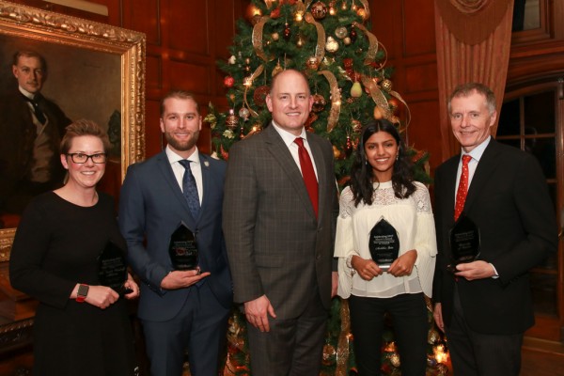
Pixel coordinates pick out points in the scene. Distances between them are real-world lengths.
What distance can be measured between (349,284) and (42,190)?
8.19ft

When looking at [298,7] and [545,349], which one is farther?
[545,349]

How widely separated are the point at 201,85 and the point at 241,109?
178 cm

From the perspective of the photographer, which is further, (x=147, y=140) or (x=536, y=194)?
(x=147, y=140)

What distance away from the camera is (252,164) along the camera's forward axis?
91.3 inches

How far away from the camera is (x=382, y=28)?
5.74 metres

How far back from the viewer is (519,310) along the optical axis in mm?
2141

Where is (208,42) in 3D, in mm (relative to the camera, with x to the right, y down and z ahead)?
(-870, -1713, 5617)

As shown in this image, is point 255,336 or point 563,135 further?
point 563,135

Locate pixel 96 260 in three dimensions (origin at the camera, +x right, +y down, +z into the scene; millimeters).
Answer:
(-830, 326, 2129)

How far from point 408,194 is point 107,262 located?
1.53m

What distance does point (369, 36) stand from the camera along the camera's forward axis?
3957 mm

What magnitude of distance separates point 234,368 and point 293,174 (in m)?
2.18

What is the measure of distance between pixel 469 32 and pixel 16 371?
14.7 ft

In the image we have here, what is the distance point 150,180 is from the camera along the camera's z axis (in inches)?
95.7

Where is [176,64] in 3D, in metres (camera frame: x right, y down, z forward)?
(-1.18, -1.38, 5.31)

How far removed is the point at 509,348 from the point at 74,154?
215 centimetres

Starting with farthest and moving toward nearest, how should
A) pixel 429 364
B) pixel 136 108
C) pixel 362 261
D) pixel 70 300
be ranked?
1. pixel 136 108
2. pixel 429 364
3. pixel 362 261
4. pixel 70 300

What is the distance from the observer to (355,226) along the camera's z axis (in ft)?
8.38

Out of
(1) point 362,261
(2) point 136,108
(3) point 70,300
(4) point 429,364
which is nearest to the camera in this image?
(3) point 70,300

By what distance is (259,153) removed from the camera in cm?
235

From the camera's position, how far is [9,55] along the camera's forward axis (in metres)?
3.46

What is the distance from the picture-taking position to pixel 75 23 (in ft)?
12.7
